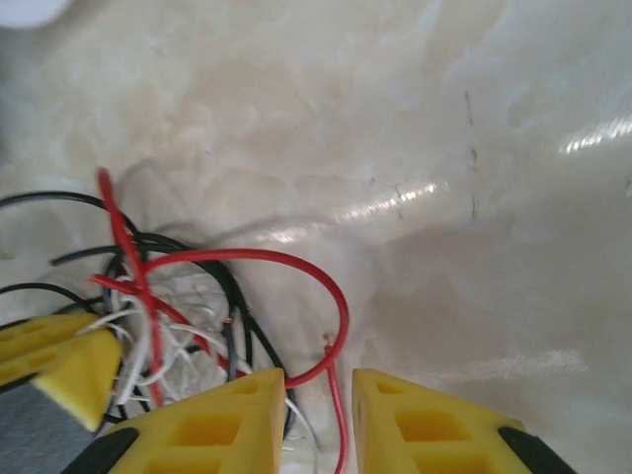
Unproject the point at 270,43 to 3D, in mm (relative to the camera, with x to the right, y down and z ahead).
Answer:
(-16, -68, 134)

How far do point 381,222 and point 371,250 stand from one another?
10 mm

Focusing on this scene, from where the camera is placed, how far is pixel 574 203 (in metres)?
0.11

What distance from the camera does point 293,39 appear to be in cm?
13.0

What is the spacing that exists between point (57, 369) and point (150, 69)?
0.408ft

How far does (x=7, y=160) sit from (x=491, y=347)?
9.76 inches

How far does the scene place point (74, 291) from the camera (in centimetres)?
20.6

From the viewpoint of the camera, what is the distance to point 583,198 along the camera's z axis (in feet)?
0.35

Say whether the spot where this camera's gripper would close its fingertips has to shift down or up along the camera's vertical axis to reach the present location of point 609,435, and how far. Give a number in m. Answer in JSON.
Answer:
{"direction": "down", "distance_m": 0.024}

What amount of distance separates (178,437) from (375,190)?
0.307ft

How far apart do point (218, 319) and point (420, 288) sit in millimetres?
88

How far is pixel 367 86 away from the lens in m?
0.12

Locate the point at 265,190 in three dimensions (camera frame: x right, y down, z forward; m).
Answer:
(-0.019, -0.019, 0.147)

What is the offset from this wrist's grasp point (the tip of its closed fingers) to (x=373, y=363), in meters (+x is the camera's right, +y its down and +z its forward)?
(0.021, 0.010, 0.051)

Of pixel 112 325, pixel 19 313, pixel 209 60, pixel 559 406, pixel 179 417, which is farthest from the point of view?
pixel 19 313

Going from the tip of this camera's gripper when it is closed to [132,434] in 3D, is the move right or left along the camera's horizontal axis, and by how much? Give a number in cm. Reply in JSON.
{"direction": "left", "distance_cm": 3.0}

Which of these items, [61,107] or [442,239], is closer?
[442,239]

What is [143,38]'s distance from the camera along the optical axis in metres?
0.15

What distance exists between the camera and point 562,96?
10.5 centimetres

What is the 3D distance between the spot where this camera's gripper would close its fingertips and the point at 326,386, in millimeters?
66

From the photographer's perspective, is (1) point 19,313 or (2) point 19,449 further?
(1) point 19,313

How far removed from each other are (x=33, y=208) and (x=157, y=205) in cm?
8.9

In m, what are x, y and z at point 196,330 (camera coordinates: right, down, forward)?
(-0.049, 0.036, 0.158)

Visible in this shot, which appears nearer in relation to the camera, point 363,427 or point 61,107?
point 363,427

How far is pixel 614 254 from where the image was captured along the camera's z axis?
0.352 ft

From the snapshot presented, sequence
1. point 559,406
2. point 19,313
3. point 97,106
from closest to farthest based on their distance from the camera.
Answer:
point 559,406
point 97,106
point 19,313

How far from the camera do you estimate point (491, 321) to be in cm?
12.4
